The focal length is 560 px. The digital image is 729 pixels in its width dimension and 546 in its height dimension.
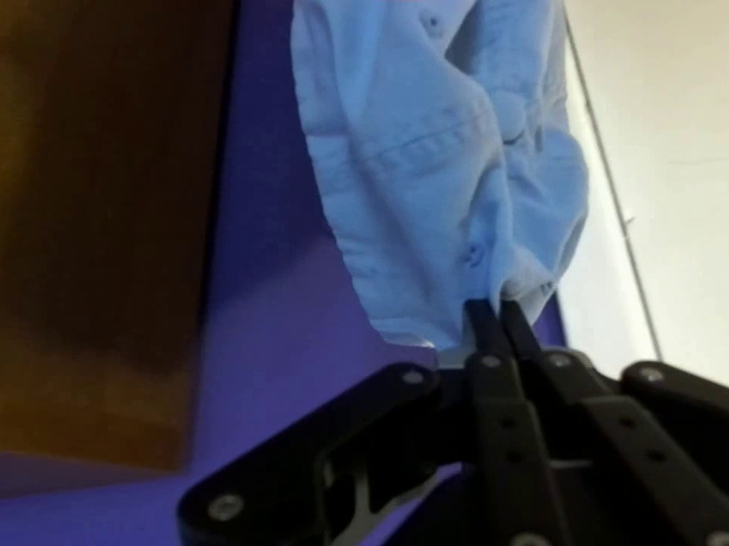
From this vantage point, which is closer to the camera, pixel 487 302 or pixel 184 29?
pixel 487 302

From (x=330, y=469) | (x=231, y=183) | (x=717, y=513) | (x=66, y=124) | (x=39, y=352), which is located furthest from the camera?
(x=231, y=183)

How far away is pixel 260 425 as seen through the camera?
0.452 m

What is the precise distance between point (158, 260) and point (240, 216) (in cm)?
10.3

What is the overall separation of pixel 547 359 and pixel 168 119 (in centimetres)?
53.0

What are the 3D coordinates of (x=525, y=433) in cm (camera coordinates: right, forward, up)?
(2.7, 9.3, -2.7)

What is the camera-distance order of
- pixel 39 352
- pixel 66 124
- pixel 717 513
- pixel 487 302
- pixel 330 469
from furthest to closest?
pixel 66 124 → pixel 39 352 → pixel 487 302 → pixel 330 469 → pixel 717 513

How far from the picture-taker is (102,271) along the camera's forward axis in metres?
0.446

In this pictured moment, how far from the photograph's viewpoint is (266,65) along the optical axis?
0.663 m

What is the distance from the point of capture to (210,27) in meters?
0.677

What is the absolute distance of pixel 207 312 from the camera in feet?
1.759

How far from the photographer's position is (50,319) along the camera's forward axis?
0.396 m

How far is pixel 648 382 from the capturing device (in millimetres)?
114

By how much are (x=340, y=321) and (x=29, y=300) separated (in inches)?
8.73

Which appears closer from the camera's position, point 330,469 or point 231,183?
point 330,469

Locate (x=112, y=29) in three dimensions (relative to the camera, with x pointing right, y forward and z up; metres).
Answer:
(-0.230, 0.522, 0.223)

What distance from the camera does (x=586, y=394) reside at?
0.356ft

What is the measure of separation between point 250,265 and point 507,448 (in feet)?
1.559

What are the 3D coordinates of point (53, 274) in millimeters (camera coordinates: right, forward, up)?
(-220, 406, -1)

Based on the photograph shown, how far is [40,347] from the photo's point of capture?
383 millimetres

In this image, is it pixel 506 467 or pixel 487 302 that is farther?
pixel 487 302

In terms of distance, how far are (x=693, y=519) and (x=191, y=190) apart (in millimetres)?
564

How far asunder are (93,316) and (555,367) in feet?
1.285
